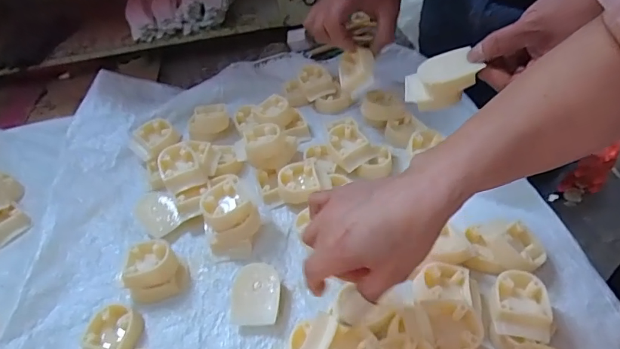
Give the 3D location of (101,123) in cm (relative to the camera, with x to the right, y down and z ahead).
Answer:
(-31.2, -7.6, 64.2)

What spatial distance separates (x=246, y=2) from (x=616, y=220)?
1267mm

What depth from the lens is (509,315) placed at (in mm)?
381

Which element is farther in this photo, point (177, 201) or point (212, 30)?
point (212, 30)

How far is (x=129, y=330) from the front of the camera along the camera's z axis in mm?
425

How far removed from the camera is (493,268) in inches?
17.49

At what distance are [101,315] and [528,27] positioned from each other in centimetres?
50.4

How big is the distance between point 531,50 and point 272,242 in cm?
33.6

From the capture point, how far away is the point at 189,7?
29.00 inches

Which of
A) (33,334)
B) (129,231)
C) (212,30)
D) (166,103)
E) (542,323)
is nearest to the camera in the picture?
(542,323)

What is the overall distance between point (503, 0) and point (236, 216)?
48.8 centimetres

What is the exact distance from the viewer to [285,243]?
19.37 inches

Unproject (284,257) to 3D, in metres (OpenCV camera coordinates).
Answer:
(-0.028, 0.092, 0.479)

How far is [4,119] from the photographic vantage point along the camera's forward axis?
73.1 centimetres

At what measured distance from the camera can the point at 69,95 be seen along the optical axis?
746 millimetres

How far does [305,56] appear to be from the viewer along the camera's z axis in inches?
28.92

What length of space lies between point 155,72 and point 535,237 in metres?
0.70

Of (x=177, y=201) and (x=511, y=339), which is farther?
(x=177, y=201)

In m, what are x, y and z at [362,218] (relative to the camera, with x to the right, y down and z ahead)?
(0.036, 0.030, 0.290)

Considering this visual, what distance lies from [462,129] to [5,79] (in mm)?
812

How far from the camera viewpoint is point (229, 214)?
1.537 feet

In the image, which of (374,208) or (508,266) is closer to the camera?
(374,208)

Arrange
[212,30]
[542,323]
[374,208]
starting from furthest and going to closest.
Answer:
[212,30] > [542,323] > [374,208]
